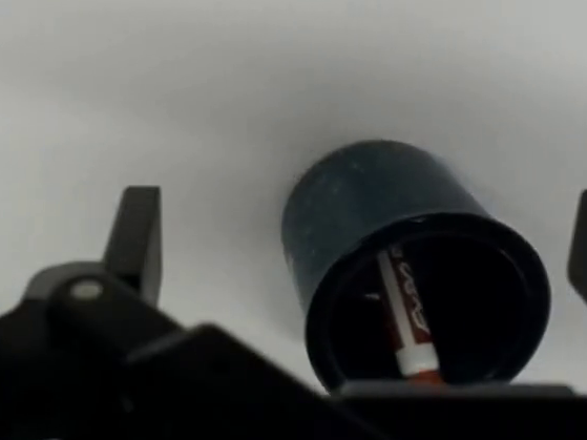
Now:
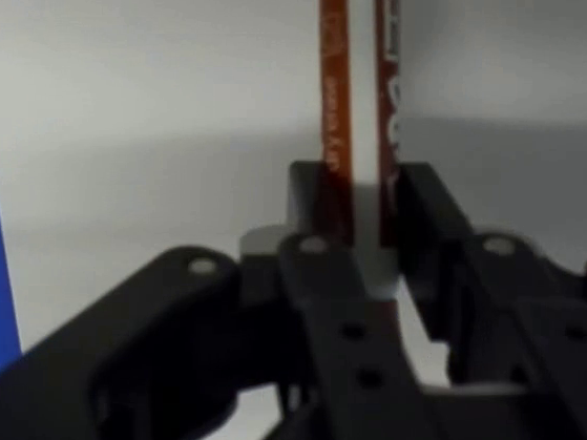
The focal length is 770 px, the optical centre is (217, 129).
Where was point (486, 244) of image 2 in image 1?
on the gripper
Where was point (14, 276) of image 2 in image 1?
out of view
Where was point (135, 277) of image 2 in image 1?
on the gripper
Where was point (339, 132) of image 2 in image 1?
moved
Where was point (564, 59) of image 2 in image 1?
hidden
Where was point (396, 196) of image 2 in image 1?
on the gripper
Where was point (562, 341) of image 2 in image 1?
on the gripper
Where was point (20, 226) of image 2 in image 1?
out of view
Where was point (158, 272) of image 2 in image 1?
on the gripper
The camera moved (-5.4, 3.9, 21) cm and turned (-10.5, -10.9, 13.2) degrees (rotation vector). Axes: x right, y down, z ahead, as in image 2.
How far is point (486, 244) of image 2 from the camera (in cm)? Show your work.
Match in image 1: it moves with the camera, so can't triangulate
Depth by eye ~ 12.8 cm
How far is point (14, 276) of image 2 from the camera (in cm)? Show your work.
Match in image 1: out of view, so can't triangulate
Depth by eye ~ 25.2 cm
